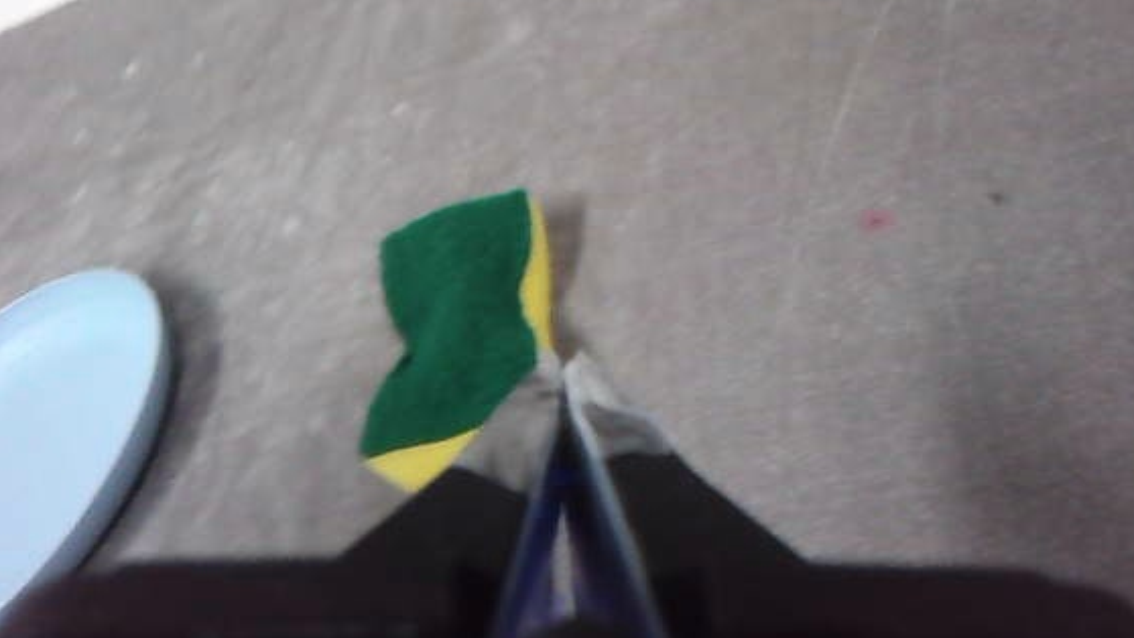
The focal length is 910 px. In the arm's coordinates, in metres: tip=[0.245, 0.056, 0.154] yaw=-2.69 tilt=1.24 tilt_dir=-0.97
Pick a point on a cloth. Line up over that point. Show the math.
Cloth: at (458, 328)
Going straight down, the gripper lands: below the picture
Gap right in the picture: about -0.087 m
Gap up in the picture: about 0.126 m
Picture right, in the arm's axes = (cos(yaw), sin(yaw)) = (cos(-2.69), sin(-2.69)) = (-0.900, -0.436)
Picture up, in the arm's axes = (-sin(yaw), cos(yaw)) = (0.436, -0.900)
Move = gap right * picture right + gap up * picture up = -0.087 * (-0.900, -0.436) + 0.126 * (0.436, -0.900) = (0.133, -0.075) m
New position = tip + move = (0.245, 0.056) + (0.133, -0.075) = (0.378, -0.019) m
Length of the move = sqrt(0.133^2 + (-0.075)^2) = 0.153 m
Lined up before moving (within 0.02 m)? 0.153 >= 0.02, so no
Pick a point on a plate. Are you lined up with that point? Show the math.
Plate: at (21, 441)
Going straight down, the gripper lands: below the picture
Gap right in the picture: about -0.341 m
Gap up in the picture: about 0.169 m
Picture right, in the arm's axes = (cos(yaw), sin(yaw)) = (cos(-2.69), sin(-2.69)) = (-0.900, -0.436)
Picture up, in the arm's axes = (-sin(yaw), cos(yaw)) = (0.436, -0.900)
Move = gap right * picture right + gap up * picture up = -0.341 * (-0.900, -0.436) + 0.169 * (0.436, -0.900) = (0.381, -0.003) m
New position = tip + move = (0.245, 0.056) + (0.381, -0.003) = (0.626, 0.053) m
Length of the move = sqrt(0.381^2 + (-0.003)^2) = 0.381 m
Lined up (within 0.02 m)? 0.381 >= 0.02, so no
